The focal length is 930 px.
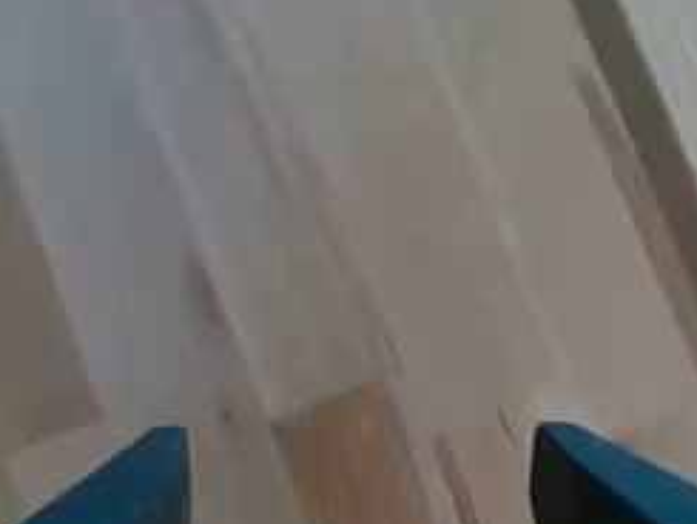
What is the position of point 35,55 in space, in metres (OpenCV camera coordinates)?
(-0.096, -0.063, 0.277)

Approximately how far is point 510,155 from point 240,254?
0.093m

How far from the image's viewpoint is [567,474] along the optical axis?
9.5 centimetres

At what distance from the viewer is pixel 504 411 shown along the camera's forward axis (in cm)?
28.7

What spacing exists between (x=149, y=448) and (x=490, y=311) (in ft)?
0.674

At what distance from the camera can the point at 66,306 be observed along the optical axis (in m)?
0.265

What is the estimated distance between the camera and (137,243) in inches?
10.75

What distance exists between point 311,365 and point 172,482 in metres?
0.190

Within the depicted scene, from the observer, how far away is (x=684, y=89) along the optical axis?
0.150 m

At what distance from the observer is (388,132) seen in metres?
0.295

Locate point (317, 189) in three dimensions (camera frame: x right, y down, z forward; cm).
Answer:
(-1.0, -2.2, 28.7)

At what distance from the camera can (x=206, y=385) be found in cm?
26.9

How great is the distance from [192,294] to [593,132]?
142 millimetres

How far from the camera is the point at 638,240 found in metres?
0.306

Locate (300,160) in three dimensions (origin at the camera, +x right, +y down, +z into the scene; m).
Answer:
(-0.015, -0.031, 0.288)

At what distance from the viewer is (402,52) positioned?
0.988 feet

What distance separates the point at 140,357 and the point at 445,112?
0.123 meters
